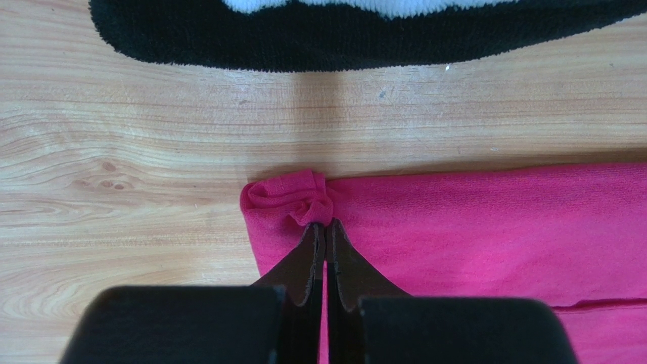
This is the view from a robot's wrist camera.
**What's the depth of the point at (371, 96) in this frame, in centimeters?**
12.7 centimeters

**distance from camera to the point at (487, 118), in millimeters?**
133 millimeters

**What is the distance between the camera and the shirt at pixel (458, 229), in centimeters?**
16.1 centimeters

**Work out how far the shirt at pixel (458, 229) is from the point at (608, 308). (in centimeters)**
13.9 centimeters

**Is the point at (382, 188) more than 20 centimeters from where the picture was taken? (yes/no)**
no

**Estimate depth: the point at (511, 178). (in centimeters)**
14.6 centimeters

